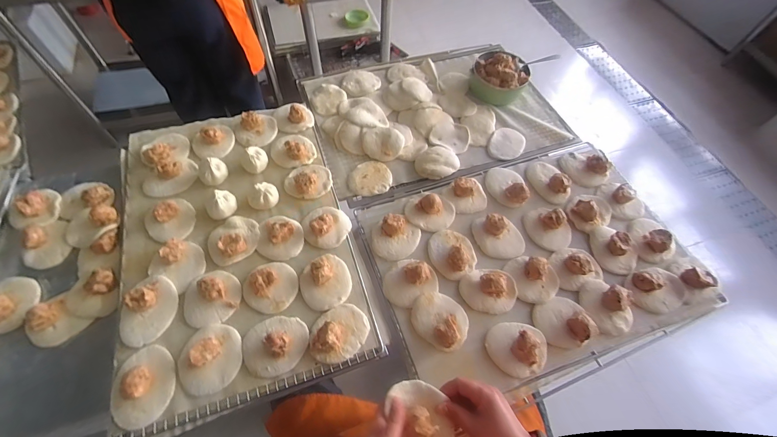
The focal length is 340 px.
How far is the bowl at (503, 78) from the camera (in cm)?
86.0
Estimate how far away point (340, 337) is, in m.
0.515
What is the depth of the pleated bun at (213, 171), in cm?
67.7
